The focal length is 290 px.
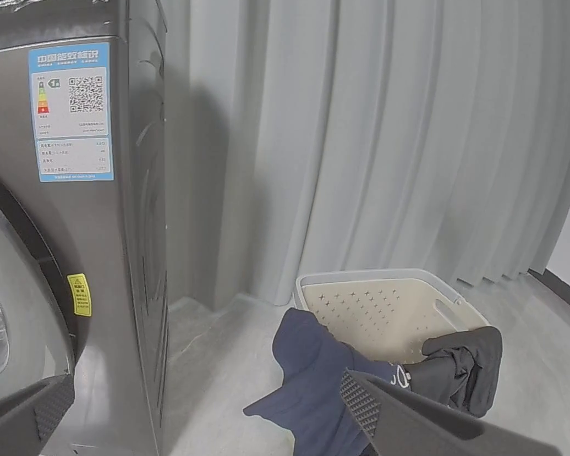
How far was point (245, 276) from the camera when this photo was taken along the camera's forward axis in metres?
1.017

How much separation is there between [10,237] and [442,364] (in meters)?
0.618

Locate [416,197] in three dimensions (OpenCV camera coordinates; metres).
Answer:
(0.499, -0.111, 1.081)

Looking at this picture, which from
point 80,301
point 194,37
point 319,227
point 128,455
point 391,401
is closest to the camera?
point 391,401

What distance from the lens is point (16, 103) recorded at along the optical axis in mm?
148

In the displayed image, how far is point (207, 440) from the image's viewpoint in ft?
1.754

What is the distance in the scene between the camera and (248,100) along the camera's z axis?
721 millimetres

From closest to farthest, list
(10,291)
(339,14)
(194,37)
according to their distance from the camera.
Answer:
(10,291) → (194,37) → (339,14)

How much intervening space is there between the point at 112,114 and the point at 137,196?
0.318ft

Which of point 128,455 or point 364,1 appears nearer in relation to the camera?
point 128,455

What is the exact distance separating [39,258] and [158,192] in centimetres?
24.9

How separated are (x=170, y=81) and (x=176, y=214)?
37.6 centimetres

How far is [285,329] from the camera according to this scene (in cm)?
48.9

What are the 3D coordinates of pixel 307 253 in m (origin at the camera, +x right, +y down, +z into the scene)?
(0.080, 0.089, 1.037)

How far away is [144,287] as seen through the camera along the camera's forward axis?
1.010 ft

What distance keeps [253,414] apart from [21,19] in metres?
0.571

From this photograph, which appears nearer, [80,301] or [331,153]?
[80,301]

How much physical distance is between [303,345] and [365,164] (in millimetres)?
600

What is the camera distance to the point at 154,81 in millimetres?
353

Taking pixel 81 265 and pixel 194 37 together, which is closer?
pixel 81 265

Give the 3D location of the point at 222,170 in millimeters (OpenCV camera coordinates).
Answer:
(-161, -153, 737)

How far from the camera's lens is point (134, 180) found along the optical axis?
0.790ft

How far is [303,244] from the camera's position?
3.083 feet
